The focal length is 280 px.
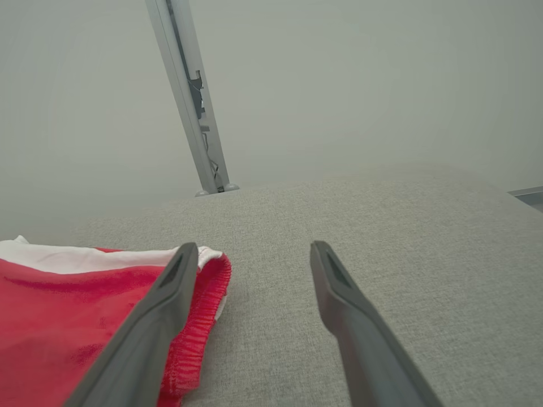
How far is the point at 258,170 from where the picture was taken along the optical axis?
70.6 cm

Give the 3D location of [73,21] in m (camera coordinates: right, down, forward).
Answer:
(-0.372, -0.344, 0.509)

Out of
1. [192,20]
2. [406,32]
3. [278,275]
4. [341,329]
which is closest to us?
[341,329]

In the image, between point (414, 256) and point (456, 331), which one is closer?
point (456, 331)

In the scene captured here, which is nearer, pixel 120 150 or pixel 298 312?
pixel 298 312

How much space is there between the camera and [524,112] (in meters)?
0.704

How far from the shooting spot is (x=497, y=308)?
0.621 feet

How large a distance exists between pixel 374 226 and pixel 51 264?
1.012 ft

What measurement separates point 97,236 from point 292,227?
0.786ft

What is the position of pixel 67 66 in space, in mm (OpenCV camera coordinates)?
(-409, -275, 537)

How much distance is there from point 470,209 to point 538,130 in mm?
660

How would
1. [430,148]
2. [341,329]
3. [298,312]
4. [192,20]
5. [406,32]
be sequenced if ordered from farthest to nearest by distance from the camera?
[430,148] → [406,32] → [192,20] → [298,312] → [341,329]

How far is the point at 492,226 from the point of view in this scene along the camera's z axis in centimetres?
26.9

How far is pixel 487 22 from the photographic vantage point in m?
0.603

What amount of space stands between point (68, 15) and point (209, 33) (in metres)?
0.262

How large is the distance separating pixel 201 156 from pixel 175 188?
4.24 inches

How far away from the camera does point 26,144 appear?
1.917 ft

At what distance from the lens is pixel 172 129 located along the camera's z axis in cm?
62.5

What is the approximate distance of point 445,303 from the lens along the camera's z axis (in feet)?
0.644

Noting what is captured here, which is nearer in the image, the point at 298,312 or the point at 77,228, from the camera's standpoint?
the point at 298,312

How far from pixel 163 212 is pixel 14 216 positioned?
58.8cm

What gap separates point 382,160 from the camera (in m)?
0.726

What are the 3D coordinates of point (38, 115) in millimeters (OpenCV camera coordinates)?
(-500, -192, 565)
